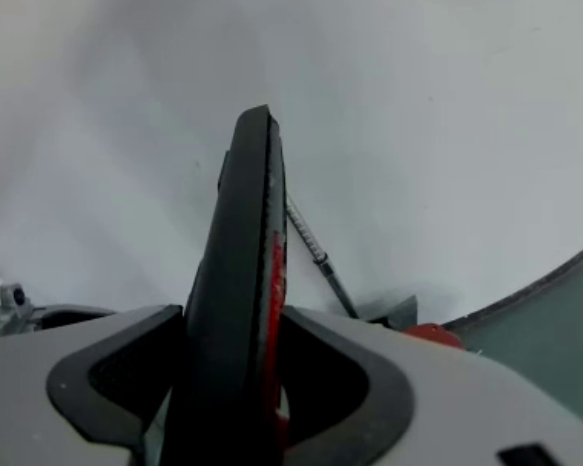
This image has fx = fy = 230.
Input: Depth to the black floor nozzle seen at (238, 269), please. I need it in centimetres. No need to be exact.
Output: 9 cm
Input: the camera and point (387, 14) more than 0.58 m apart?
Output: No
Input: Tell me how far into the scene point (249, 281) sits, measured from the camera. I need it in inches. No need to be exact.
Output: 4 in
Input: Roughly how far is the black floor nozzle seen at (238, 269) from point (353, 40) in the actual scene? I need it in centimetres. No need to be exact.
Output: 47 cm
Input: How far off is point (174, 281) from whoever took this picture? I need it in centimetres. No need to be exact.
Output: 76 cm
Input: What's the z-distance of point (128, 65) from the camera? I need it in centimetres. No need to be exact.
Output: 34 cm
